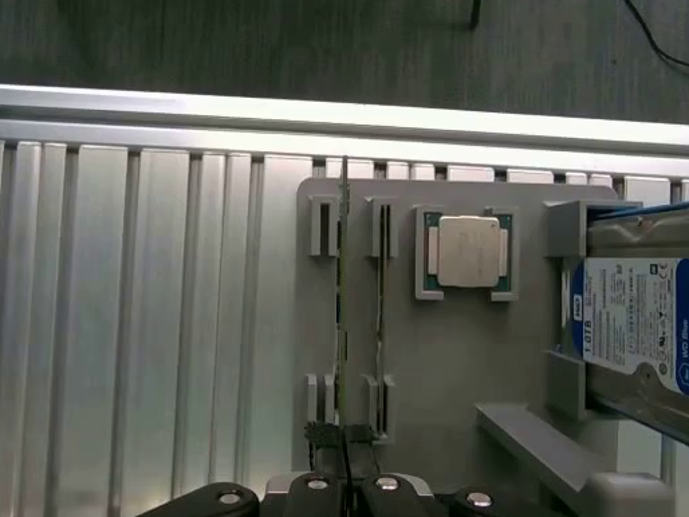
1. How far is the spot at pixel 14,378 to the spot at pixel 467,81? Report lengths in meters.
roughly 1.132 m
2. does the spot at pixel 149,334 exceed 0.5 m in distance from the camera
No
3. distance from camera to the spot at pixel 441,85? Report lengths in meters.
I'd say 1.212 m.
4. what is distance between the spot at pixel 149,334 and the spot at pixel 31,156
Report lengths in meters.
The distance is about 0.137 m.
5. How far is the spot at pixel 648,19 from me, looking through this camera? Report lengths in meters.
About 1.276 m from the camera.
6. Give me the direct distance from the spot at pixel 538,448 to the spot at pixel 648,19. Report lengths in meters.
Approximately 1.359 m.
